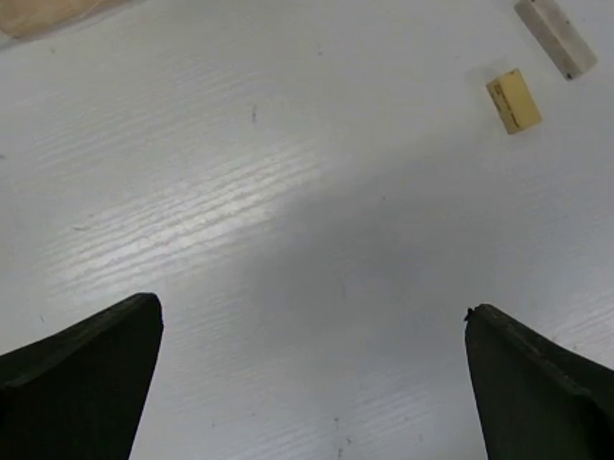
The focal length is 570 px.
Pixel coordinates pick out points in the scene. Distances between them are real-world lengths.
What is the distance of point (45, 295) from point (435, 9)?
27.4 cm

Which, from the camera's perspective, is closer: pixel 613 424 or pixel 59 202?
pixel 613 424

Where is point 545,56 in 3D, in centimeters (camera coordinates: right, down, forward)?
(13.8, -10.1, 32.2)

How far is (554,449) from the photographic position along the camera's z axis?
8.7 centimetres

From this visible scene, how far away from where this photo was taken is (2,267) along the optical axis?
0.321 metres

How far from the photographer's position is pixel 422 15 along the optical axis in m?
0.320

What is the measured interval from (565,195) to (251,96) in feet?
0.627

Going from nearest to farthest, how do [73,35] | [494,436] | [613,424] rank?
[613,424]
[494,436]
[73,35]

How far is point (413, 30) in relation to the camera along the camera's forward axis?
0.320 m

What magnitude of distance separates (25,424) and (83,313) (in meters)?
0.249

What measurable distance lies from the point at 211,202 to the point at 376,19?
0.139m

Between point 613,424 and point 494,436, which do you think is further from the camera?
point 494,436

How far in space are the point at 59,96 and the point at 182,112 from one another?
0.223 feet

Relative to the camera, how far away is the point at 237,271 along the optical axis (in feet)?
1.060

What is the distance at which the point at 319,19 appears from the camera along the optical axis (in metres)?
0.319

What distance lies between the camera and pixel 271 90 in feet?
1.050

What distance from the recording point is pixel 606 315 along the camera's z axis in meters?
0.328

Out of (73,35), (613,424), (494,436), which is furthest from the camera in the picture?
(73,35)

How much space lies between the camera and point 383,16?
1.048ft

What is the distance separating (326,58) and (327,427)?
21.3cm

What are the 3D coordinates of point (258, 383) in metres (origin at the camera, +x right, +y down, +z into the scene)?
(-0.028, 0.089, 0.326)

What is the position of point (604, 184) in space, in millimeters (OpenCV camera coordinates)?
(176, -27, 325)
